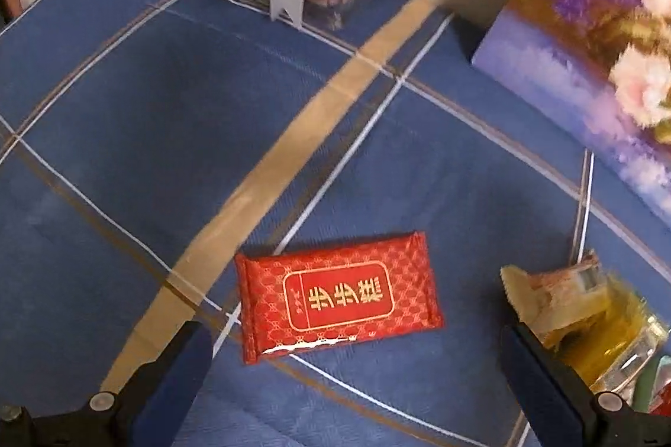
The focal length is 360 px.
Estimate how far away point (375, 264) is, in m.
0.210
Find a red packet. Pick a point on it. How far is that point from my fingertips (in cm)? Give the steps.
Where the fingertips would meet: pixel (352, 318), depth ≈ 13.1 cm
Red packet: pixel (346, 294), depth ≈ 19.9 cm
Ahead = object depth - fingertip depth = 19.9 - 13.1 = 6.8 cm
Right of the fingertips ≈ -0.3 cm
Down from the fingertips ≈ 0.4 cm
Total distance = sqrt(ahead^2 + right^2 + down^2) = sqrt(6.8^2 + (-0.3)^2 + 0.4^2) = 6.8 cm
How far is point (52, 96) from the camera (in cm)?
21.1
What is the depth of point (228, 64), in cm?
25.5
